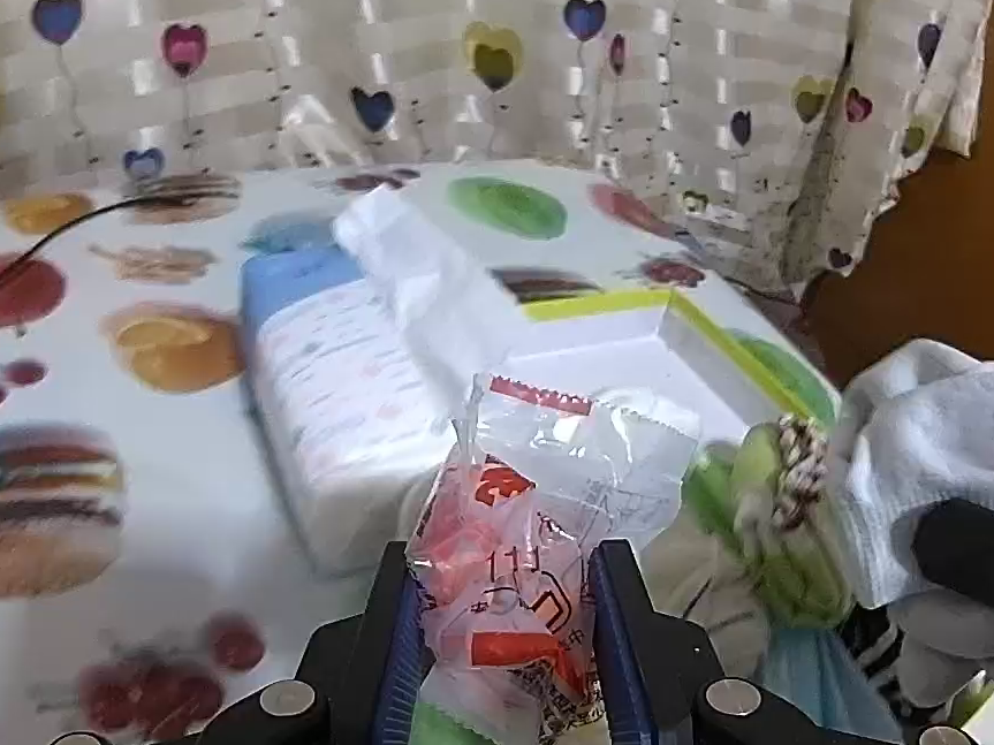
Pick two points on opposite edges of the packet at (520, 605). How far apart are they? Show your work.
Actual span ≈ 6.4 cm
Opposite edges: (483, 735), (580, 397)
Span in the image = √((580 - 483)² + (735 - 397)²) = 352 px
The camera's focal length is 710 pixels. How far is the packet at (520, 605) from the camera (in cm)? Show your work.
Depth = focal length × actual span / span in the image = 710 × 6.4 / 352 = 12.9 cm
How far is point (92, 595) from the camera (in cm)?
22.6
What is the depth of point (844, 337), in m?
1.096
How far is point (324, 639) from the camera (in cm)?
9.5
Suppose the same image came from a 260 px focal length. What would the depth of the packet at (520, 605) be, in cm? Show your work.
Depth = focal length × actual span / span in the image = 260 × 6.4 / 352 = 4.7 cm
